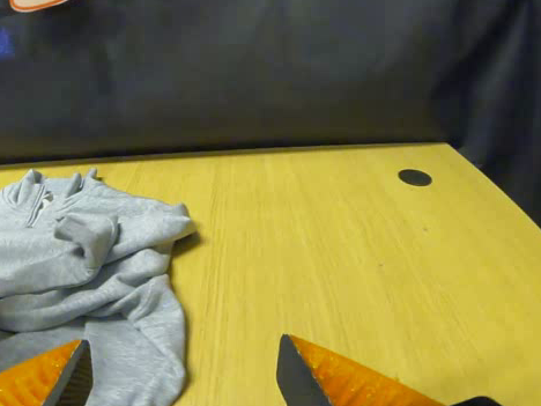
Determine whether the surface at [467, 164] or the surface at [438, 318] is closer to the camera.

The surface at [438, 318].

Determine whether the surface at [354, 246] is positioned farther from the camera than the surface at [421, 60].

Nope.

What's the spatial distance between the surface at [421, 60] and the surface at [414, 327]? (in meters)

0.524 m.

depth of the surface at [280, 116]
(in meters)

0.639 m.

Estimate the depth separation of the surface at [467, 19] relative to the surface at [414, 327]. (in meters)

0.239 m.

